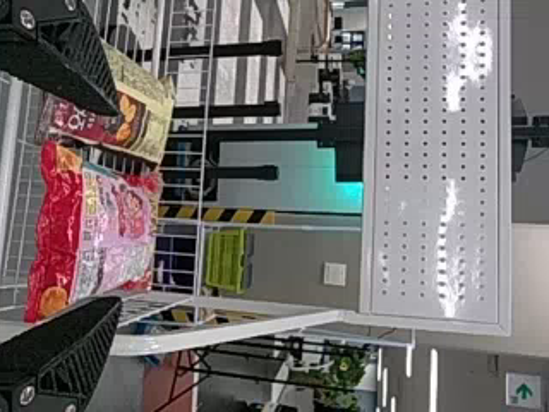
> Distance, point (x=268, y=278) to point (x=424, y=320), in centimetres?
162.8 centimeters.
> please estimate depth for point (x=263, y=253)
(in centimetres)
212.5 centimeters.
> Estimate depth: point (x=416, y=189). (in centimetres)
53.1 centimeters.
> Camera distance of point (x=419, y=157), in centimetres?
53.8 centimeters.
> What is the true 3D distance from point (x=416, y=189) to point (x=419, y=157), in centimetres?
4.8 centimeters.
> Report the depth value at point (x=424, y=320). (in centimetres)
51.2 centimeters.
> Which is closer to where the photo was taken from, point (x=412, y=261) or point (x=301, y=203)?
Point (x=412, y=261).
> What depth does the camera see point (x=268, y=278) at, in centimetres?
210.2 centimeters.
